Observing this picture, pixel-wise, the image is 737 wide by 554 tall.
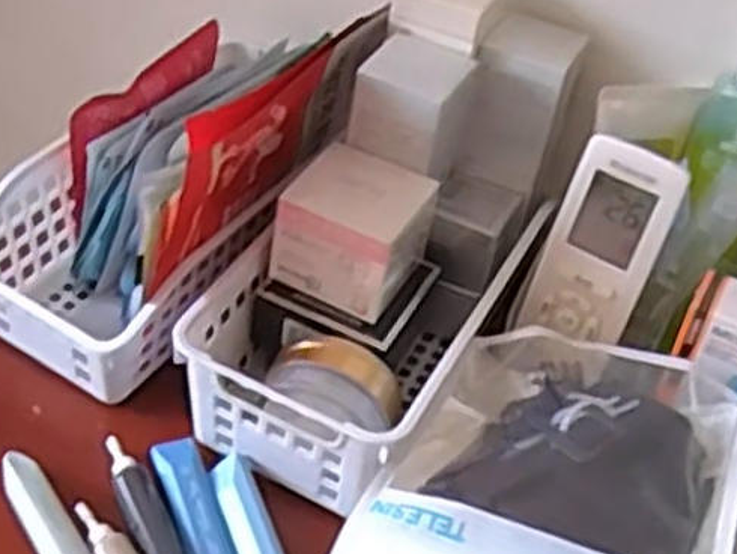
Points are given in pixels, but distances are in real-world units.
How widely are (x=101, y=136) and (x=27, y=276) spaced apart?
9.8 cm

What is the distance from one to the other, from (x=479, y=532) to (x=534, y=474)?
0.036m

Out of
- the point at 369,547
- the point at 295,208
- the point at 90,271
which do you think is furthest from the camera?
the point at 90,271

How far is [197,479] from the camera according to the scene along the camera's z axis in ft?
1.740

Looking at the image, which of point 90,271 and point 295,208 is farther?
point 90,271

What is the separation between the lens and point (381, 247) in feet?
1.719

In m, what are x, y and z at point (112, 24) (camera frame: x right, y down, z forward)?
(-0.299, -0.294, 1.226)

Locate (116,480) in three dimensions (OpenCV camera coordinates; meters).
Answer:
(-0.122, 0.099, 0.517)

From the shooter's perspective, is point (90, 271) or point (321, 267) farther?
point (90, 271)

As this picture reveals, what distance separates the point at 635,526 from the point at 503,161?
0.223m

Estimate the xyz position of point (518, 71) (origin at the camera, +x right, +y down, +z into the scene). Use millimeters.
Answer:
(79, -109, 575)

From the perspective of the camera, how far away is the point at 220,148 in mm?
485

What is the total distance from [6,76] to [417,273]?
796 mm

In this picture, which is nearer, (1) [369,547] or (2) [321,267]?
(1) [369,547]

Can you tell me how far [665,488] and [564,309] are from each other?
122 millimetres

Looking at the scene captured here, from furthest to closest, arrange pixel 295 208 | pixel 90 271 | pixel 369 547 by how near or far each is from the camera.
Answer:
pixel 90 271 > pixel 295 208 > pixel 369 547

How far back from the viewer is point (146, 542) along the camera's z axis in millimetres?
499

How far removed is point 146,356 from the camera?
573mm

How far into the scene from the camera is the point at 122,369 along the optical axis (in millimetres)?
548

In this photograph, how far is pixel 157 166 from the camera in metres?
0.533

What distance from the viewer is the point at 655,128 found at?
0.579 metres

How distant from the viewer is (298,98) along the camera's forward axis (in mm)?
544

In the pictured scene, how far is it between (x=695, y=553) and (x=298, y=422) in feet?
0.609
